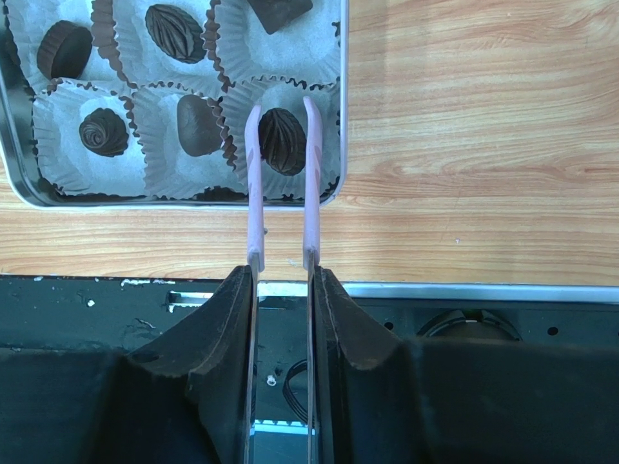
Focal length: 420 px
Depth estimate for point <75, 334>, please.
30.8 cm
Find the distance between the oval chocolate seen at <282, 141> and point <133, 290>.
16.4 cm
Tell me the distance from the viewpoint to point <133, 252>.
28.5 cm
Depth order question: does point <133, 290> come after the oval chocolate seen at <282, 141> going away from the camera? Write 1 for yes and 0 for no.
1
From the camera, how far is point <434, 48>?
23.0 cm
